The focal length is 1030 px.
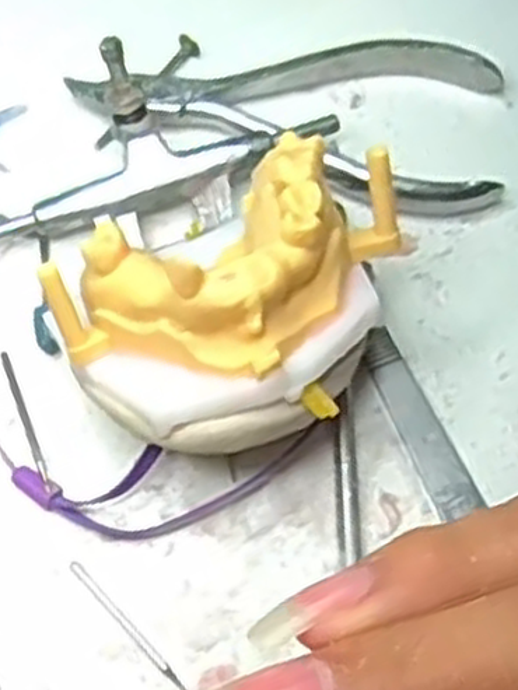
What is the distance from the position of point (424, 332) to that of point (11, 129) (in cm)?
13.1

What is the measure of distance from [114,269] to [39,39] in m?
0.120

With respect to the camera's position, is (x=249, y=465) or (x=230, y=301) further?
(x=249, y=465)

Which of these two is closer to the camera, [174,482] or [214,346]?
[214,346]

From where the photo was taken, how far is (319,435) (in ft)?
0.860

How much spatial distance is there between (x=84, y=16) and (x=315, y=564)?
0.180 metres

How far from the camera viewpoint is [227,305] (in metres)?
0.209

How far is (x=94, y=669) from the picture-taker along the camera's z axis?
0.236 m

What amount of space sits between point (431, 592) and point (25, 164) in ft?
0.665

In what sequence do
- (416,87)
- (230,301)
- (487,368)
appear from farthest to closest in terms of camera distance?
(416,87) > (487,368) > (230,301)

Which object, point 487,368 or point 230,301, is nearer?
point 230,301

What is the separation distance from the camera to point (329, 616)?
0.131 m

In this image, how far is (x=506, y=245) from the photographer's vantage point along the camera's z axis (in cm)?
29.5

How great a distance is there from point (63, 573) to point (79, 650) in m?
0.019

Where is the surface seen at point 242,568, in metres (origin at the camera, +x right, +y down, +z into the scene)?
(-0.004, 0.055, 0.248)

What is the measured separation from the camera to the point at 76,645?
0.238 m

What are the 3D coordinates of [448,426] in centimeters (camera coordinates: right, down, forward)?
(5.0, 2.1, 27.0)

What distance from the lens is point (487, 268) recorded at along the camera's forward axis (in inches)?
11.44

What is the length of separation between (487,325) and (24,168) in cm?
13.6

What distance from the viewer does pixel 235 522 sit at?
253 millimetres

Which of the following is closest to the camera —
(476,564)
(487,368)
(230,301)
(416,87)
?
(476,564)

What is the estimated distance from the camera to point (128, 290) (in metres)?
0.223

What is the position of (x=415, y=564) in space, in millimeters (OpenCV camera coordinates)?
(21, 29, 134)
